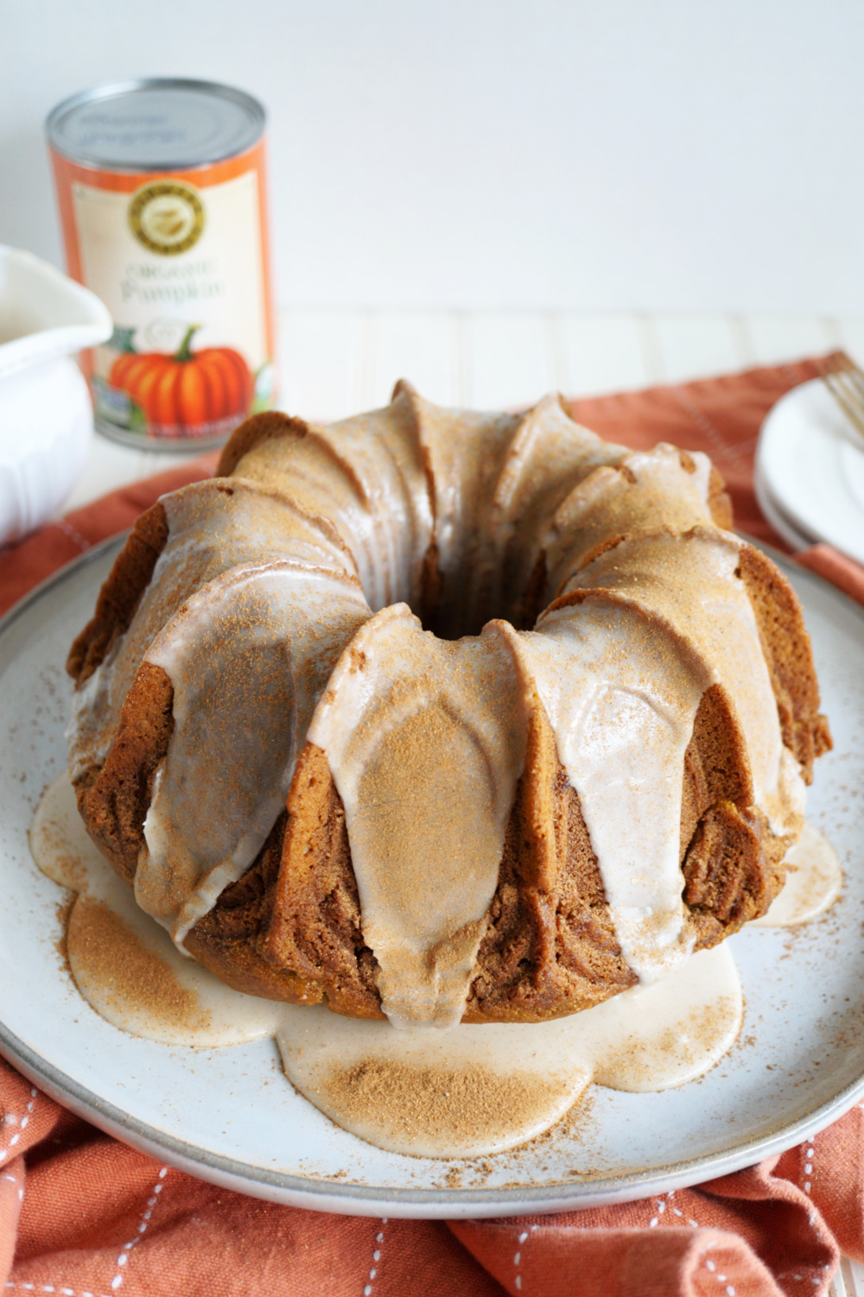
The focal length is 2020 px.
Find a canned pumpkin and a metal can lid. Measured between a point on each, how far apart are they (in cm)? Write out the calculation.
Canned pumpkin: at (168, 256), depth ≈ 69.8 cm
Metal can lid: at (155, 126), depth ≈ 69.6 cm
Difference across the image ≈ 4.5 cm
Depth difference = 69.8 - 69.6 = 0.2 cm
Straight-line distance = √(difference across the image² + depth difference²) = √(4.5² + 0.2²) = 4.5 cm
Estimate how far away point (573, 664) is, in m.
0.505
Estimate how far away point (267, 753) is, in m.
0.498
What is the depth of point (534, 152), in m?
0.836
